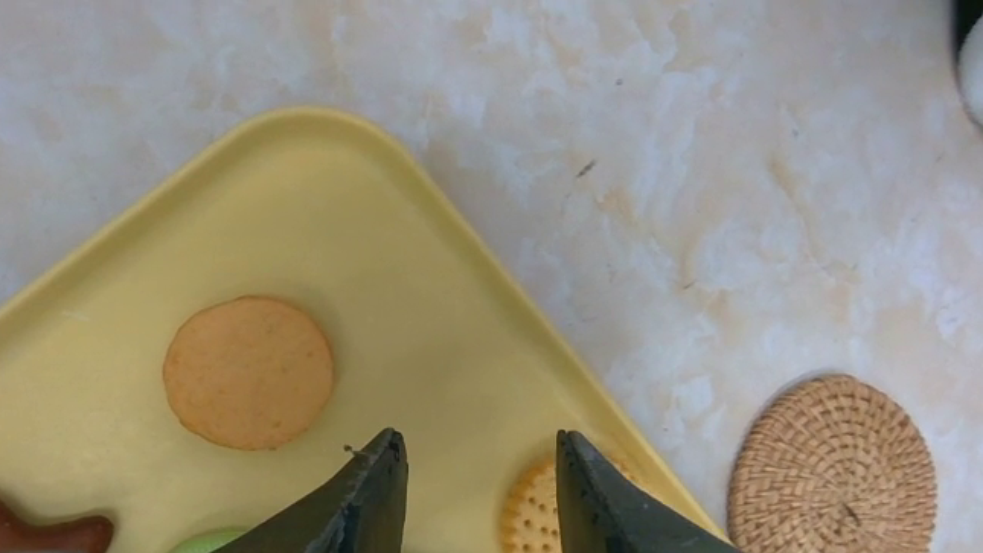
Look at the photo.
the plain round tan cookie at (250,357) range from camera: 178 mm
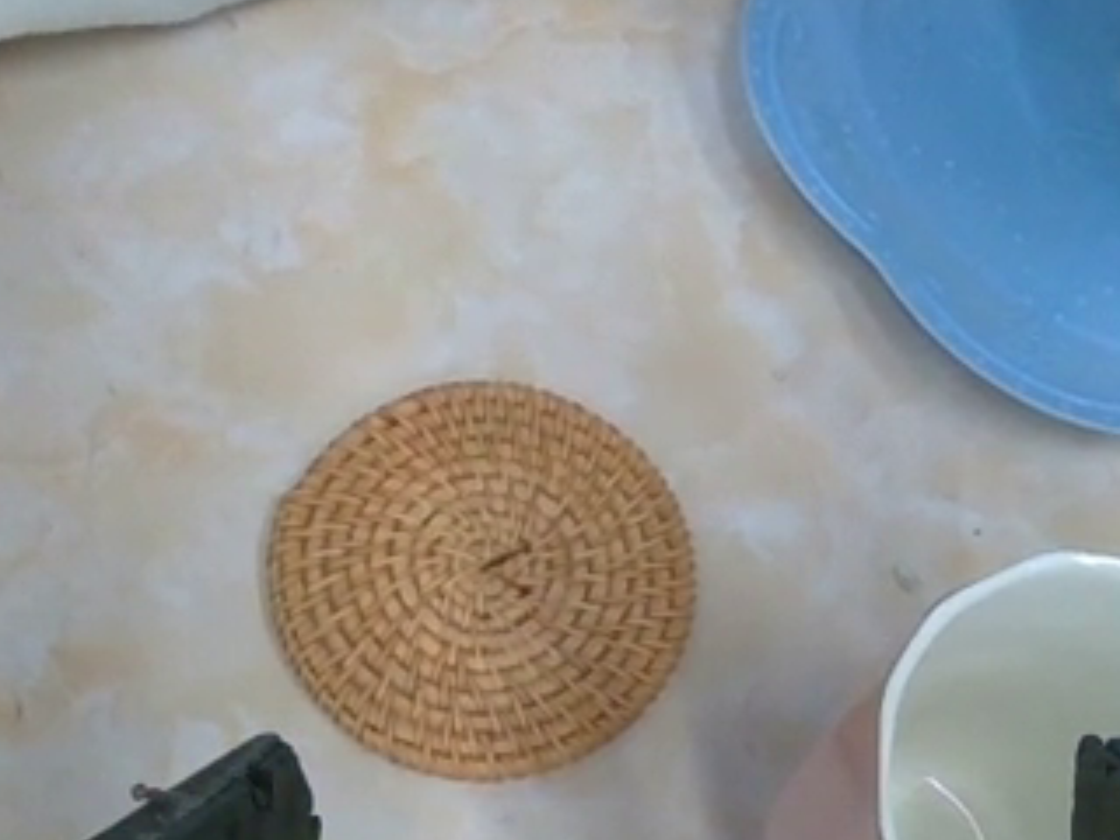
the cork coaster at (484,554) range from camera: 357 mm
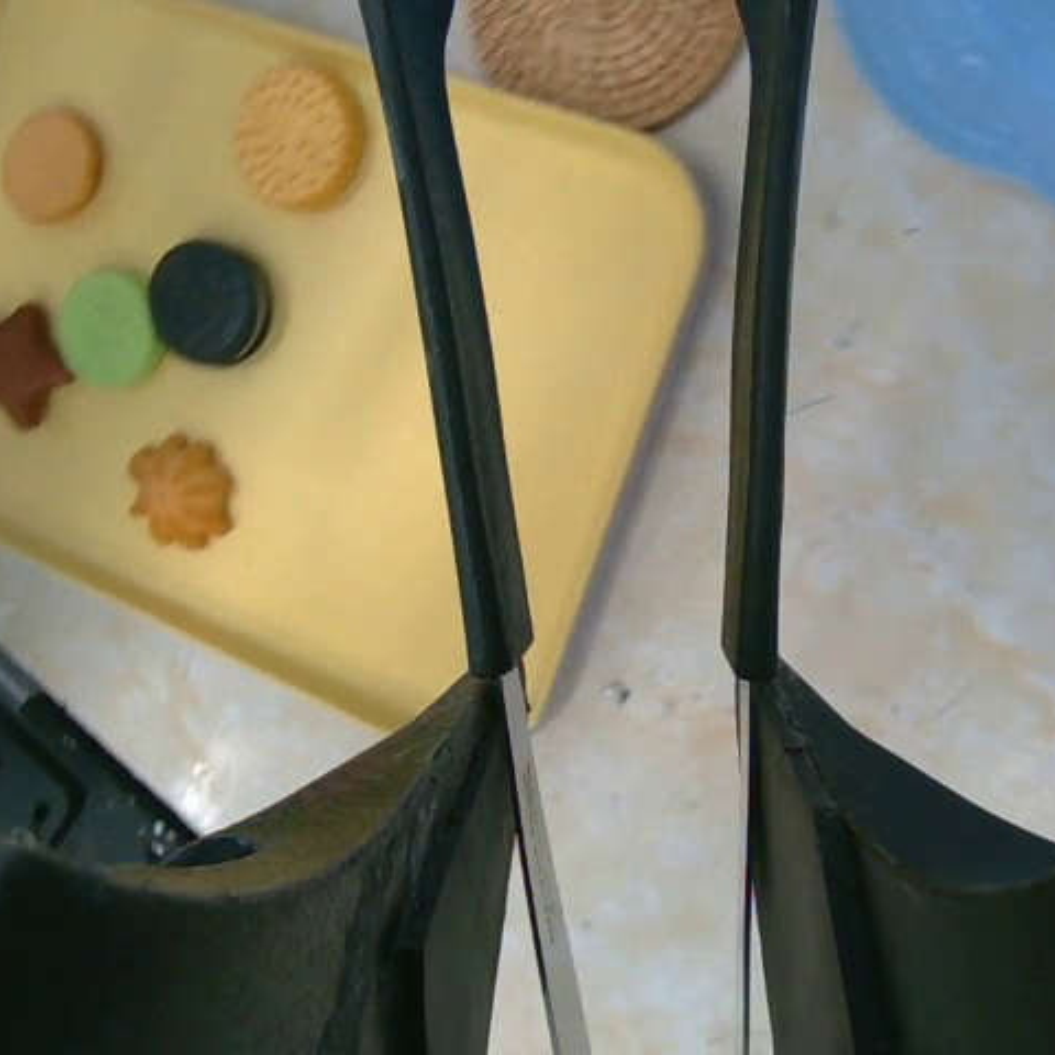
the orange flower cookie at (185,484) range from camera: 351 mm
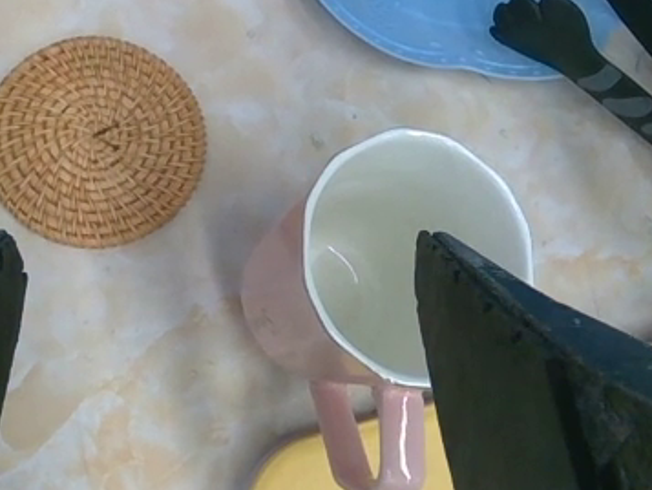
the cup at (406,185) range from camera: 290 mm
